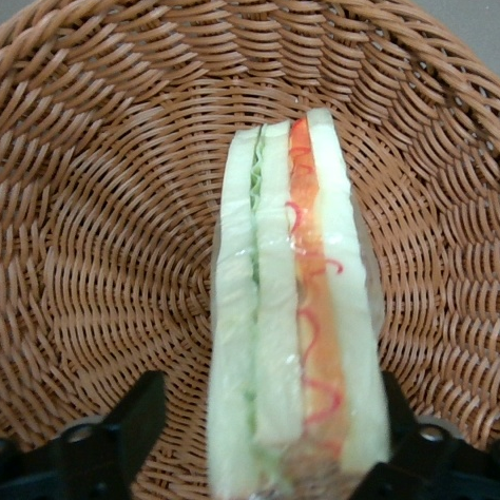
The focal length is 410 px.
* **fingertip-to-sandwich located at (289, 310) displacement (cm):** 0.8 right; 4.1 up; 3.5 back
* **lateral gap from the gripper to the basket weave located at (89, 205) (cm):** 9.8 left
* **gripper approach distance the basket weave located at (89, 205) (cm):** 6.1
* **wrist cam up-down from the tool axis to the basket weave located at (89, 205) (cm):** 6.8 up
